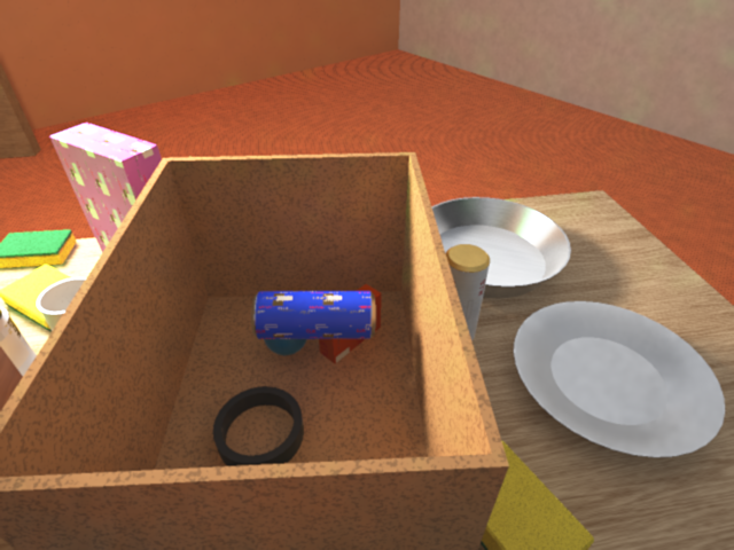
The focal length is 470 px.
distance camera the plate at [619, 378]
About 57.4 cm

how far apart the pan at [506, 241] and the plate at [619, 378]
About 29.9 cm

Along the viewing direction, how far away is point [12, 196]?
About 229.7 cm

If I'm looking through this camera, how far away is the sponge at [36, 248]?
About 74.5 cm

